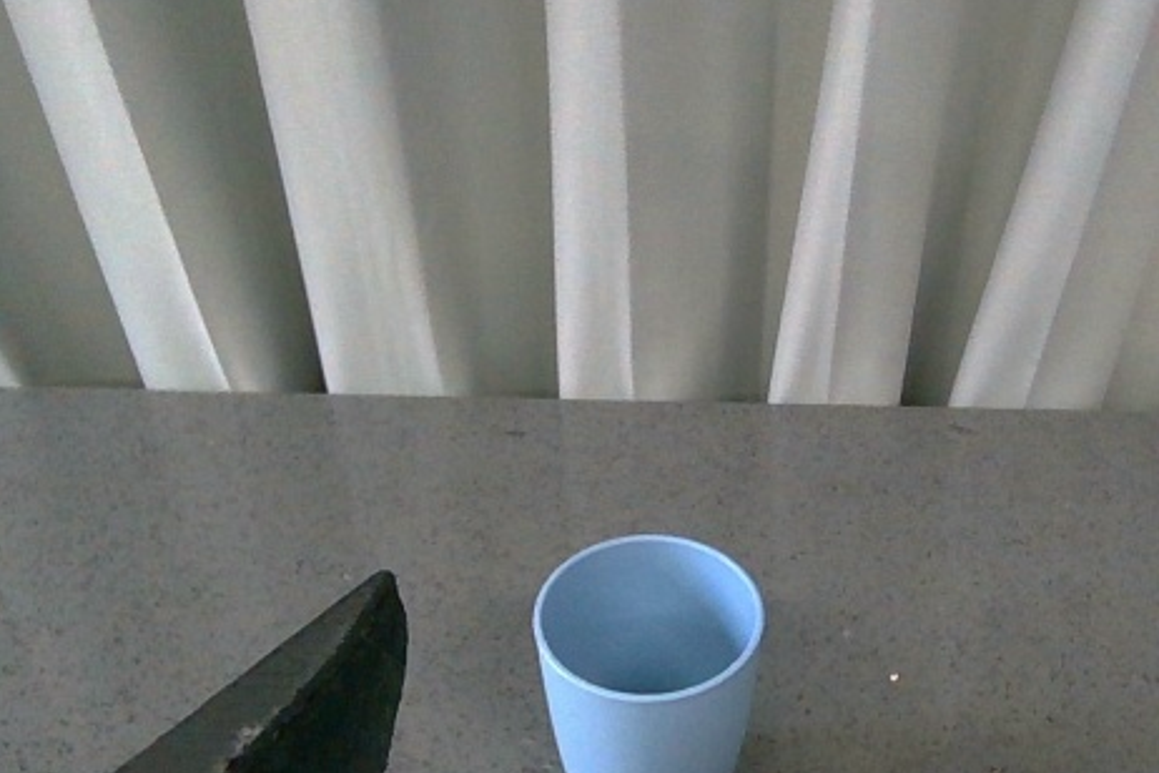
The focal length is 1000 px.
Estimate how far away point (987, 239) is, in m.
0.60
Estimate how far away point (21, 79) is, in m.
0.56
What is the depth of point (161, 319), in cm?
61.7
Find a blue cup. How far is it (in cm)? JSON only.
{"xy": [650, 621], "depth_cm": 39.3}
